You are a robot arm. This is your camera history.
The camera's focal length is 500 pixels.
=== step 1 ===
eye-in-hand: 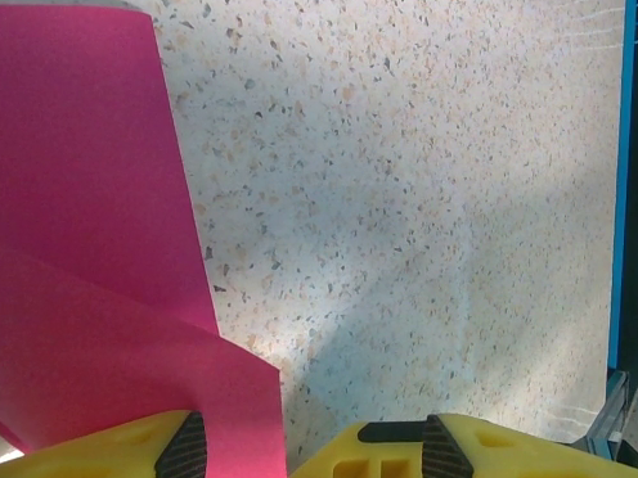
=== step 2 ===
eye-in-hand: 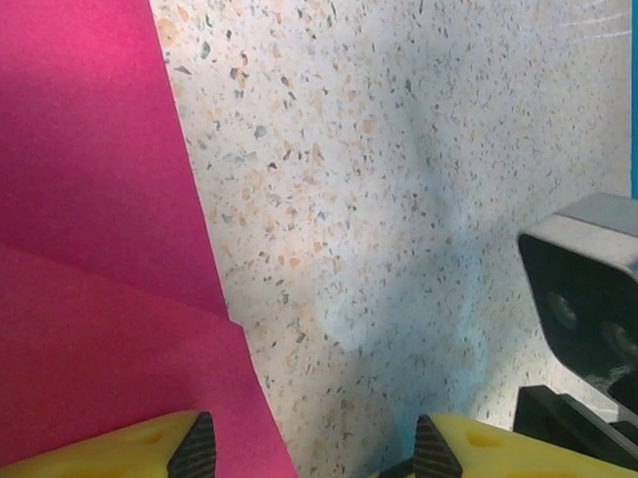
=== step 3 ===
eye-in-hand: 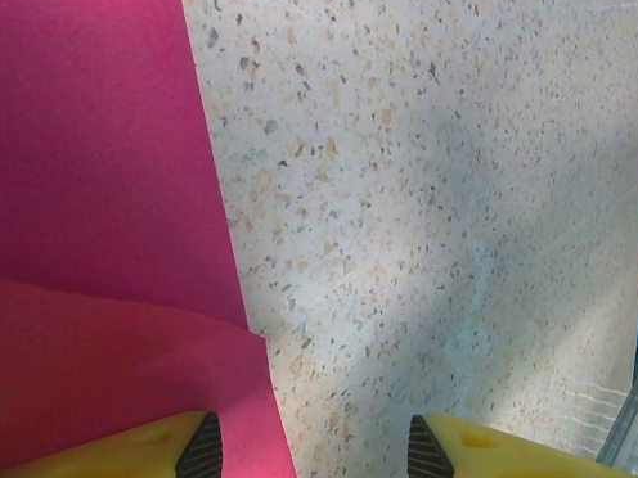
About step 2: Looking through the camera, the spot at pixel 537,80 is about 255 mm away.
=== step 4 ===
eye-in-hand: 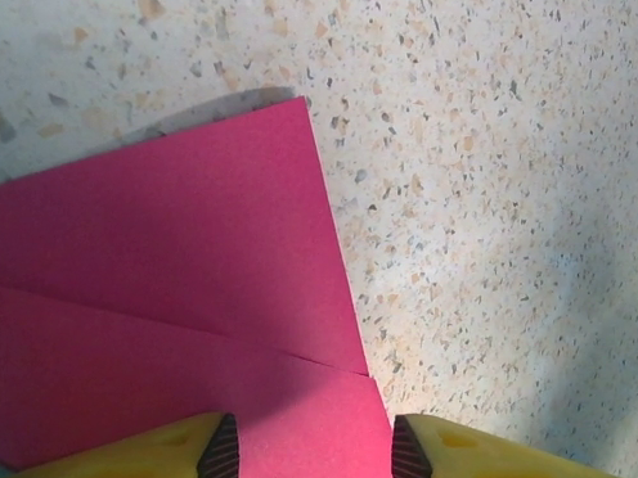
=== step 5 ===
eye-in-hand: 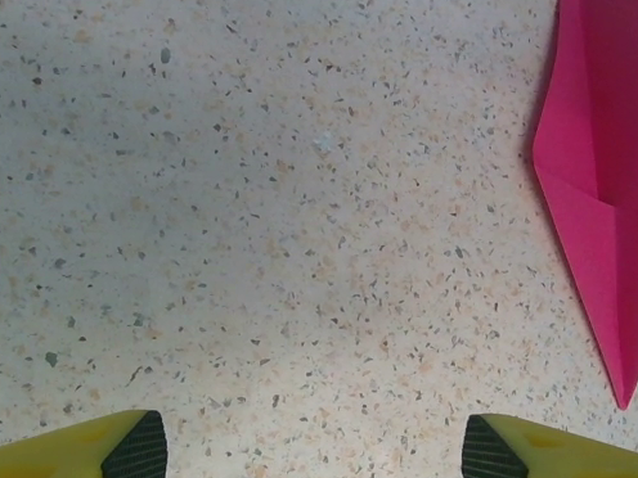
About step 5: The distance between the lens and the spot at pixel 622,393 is 239 mm.
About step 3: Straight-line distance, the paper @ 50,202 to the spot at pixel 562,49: 235 mm.
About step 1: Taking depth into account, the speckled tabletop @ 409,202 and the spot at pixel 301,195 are 62 mm apart.
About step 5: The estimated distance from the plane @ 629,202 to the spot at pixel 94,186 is 234 mm.
